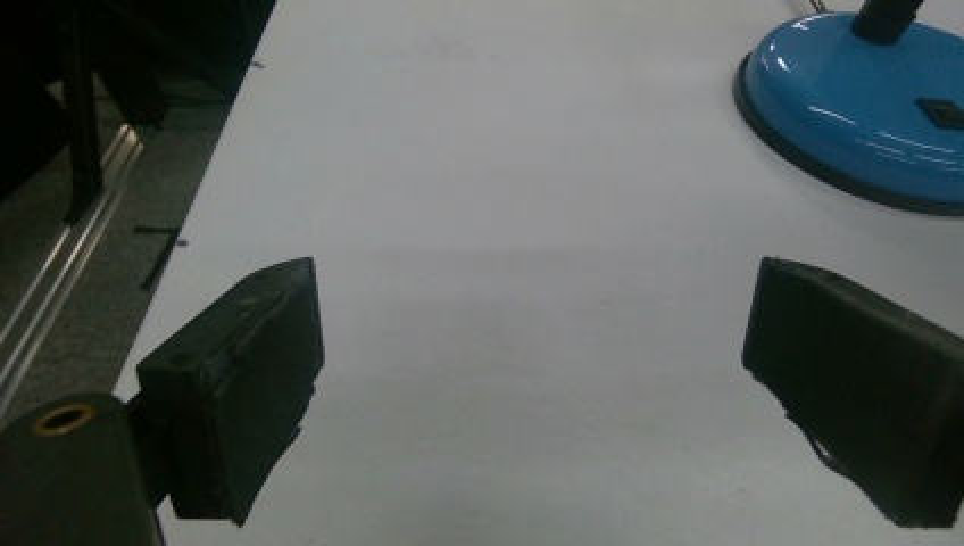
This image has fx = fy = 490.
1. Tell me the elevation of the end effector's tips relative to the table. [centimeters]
5.4
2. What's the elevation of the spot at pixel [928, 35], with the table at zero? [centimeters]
2.4
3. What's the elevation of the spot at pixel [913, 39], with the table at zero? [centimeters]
2.4
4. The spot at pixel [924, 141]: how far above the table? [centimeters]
2.3
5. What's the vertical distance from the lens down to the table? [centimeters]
14.8
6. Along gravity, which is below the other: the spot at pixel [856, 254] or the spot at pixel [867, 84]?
spot at pixel [856, 254]
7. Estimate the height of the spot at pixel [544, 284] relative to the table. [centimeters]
0.0
